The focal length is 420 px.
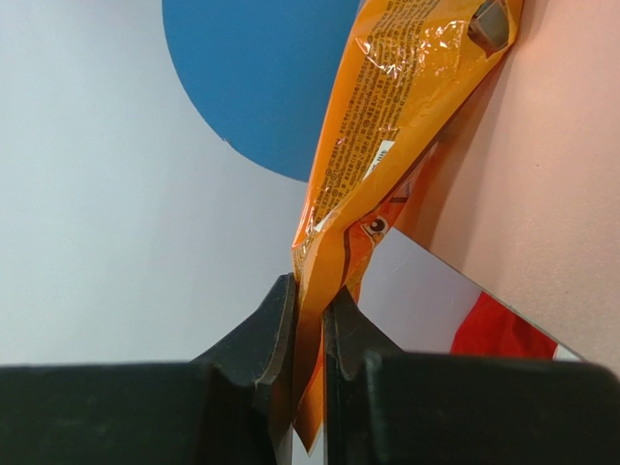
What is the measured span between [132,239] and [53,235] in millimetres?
126

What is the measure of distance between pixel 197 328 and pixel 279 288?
0.663 meters

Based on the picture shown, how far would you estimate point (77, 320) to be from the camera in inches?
28.23

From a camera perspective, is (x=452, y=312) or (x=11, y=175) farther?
(x=452, y=312)

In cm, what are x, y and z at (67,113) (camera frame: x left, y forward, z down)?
(36.9, 62.6, -18.0)

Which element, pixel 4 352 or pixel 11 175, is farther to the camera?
pixel 4 352

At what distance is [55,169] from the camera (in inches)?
25.42

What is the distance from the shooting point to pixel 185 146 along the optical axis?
65.6cm

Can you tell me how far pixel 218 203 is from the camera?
68.5 cm

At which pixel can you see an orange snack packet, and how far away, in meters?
[385, 126], 0.111 meters

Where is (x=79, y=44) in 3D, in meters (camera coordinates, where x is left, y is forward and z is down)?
(0.339, 0.603, -0.276)

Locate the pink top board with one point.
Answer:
(599, 194)

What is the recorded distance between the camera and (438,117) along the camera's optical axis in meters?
0.105

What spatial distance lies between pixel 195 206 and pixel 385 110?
609mm

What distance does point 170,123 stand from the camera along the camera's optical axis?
645 mm

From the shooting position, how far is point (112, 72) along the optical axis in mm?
617

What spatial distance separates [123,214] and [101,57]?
0.240 metres

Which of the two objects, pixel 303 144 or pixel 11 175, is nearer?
pixel 303 144

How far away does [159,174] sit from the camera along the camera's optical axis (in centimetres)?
66.4
